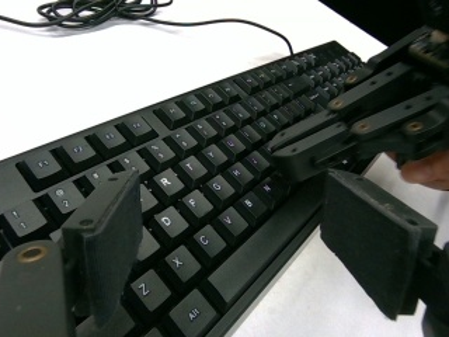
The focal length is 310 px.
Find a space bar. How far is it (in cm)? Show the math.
Location: (242, 268)
Endpoints: (257, 231), (277, 251)
Span in the image = sqrt((277 - 257)^2 + (251 - 231)^2) = 28 px
True span ≈ 1.5 cm
Depth = focal length * true span / span in the image = 310 * 1.5 / 28 = 16.6 cm
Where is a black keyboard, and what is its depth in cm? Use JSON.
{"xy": [230, 219], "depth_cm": 16.5}
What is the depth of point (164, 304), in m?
0.130
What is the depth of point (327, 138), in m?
0.163
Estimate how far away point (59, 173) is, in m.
0.148
